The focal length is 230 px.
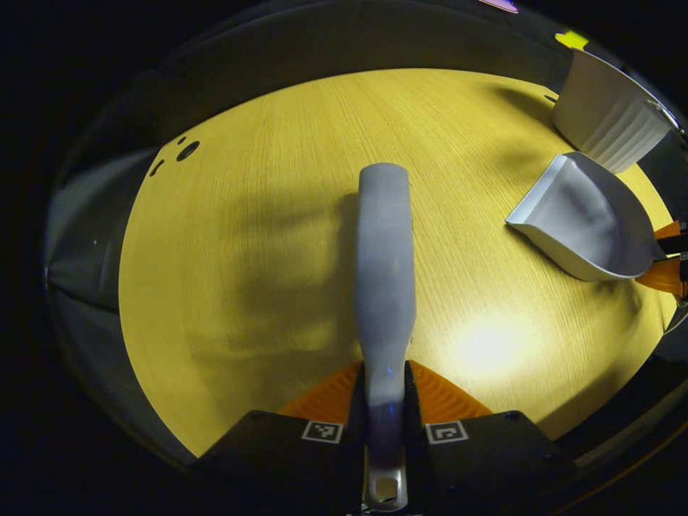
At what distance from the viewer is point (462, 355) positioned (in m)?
0.155

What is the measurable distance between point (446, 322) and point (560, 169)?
0.945 ft

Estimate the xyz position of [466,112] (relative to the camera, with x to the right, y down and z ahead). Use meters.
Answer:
(0.169, -0.252, 0.241)

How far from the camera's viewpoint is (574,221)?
0.165 m

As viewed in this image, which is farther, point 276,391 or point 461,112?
point 461,112

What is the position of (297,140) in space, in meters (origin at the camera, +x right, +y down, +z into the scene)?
(-0.066, -0.166, 0.252)

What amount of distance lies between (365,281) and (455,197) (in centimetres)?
14.6

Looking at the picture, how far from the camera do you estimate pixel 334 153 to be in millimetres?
236

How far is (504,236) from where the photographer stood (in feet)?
0.594

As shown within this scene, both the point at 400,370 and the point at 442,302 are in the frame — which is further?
the point at 442,302

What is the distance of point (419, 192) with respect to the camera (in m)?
0.206

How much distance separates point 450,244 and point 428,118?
21.3 centimetres

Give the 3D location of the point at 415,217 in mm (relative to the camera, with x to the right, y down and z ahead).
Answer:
(64, -42, 198)

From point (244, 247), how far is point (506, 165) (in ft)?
1.025

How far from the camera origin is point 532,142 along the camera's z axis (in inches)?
8.38

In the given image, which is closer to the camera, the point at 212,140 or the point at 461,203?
the point at 461,203

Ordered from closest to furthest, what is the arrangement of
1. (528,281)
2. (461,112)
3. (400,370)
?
(400,370) < (528,281) < (461,112)

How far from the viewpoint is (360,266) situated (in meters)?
0.133

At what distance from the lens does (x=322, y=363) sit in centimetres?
16.9

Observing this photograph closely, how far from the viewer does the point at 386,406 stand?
9.8cm

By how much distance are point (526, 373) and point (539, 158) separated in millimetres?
314

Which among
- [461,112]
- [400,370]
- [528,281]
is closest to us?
[400,370]

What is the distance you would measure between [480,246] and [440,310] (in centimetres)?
7.8
